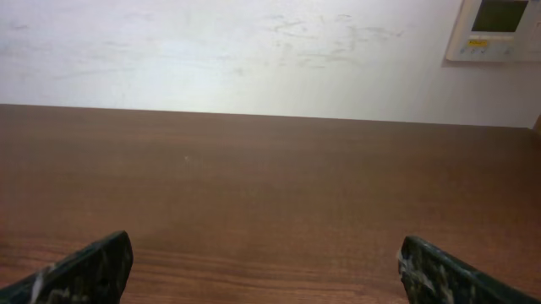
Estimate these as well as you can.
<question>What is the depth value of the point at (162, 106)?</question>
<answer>0.627 m</answer>
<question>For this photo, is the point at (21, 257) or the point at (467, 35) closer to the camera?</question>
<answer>The point at (21, 257)</answer>
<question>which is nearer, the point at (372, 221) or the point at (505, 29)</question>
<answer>The point at (372, 221)</answer>
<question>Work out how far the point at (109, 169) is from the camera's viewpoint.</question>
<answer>0.430 m</answer>
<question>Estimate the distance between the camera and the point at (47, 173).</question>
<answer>0.414 m</answer>
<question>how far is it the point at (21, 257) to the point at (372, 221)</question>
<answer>0.395 m</answer>
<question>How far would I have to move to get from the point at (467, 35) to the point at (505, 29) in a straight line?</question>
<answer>0.063 m</answer>
